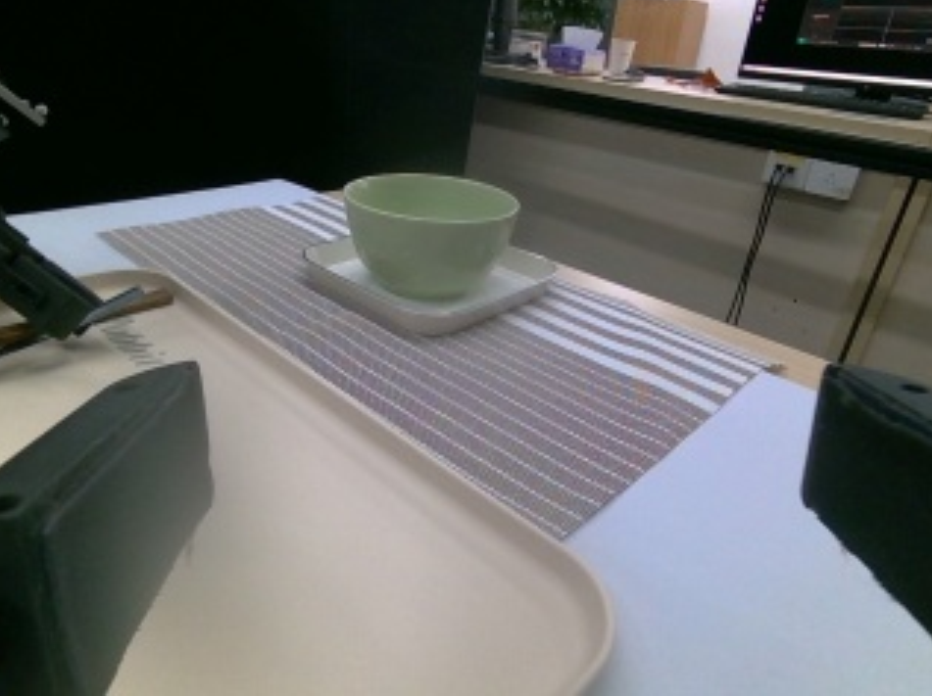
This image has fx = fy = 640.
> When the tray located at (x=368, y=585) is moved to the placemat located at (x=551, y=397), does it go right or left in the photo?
Right.
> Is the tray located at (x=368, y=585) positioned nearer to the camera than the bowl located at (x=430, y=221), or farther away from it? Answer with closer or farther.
Closer.
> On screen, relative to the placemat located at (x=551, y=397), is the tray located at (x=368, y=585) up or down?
Down.
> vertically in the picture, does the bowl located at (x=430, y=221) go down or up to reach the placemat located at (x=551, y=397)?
Down.
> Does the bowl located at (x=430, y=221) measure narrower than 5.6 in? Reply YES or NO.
YES.
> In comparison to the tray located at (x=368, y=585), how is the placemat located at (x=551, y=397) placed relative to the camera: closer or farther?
Farther.
